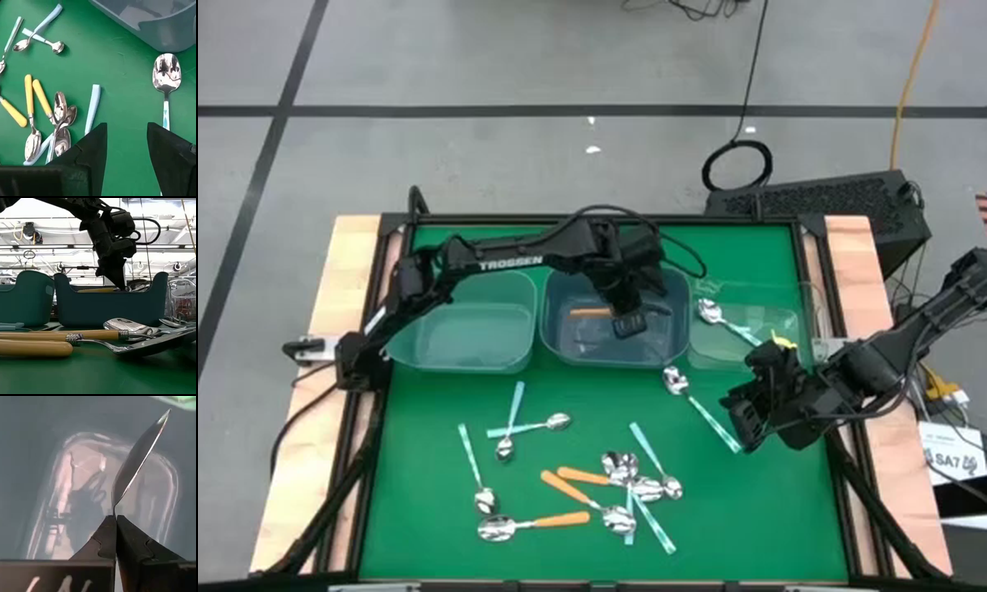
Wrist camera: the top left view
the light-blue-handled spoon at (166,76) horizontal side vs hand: Right
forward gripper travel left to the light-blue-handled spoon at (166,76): 15.6 centimetres
